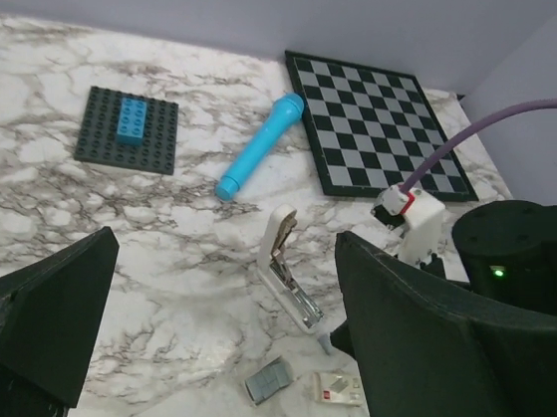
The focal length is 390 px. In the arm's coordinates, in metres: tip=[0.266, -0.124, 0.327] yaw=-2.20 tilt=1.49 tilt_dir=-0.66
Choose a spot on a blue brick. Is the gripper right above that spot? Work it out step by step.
Blue brick: at (131, 127)
Going straight down, the gripper lands at: (137, 377)
Gap right in the image ≈ -0.054 m
Gap up in the image ≈ 0.292 m
Image right, in the arm's axes = (cos(yaw), sin(yaw)) = (cos(-2.20), sin(-2.20)) = (-0.589, -0.808)
Image up, in the arm's axes = (-sin(yaw), cos(yaw)) = (0.808, -0.589)
Move = gap right × image right + gap up × image up = -0.054 × (-0.589, -0.808) + 0.292 × (0.808, -0.589) = (0.268, -0.128) m
New position = tip + move = (0.266, -0.124) + (0.268, -0.128) = (0.534, -0.252) m
Length of the move = √(0.268² + (-0.128)²) = 0.297 m
Lined up (within 0.02 m)? 0.297 ≥ 0.02, so no
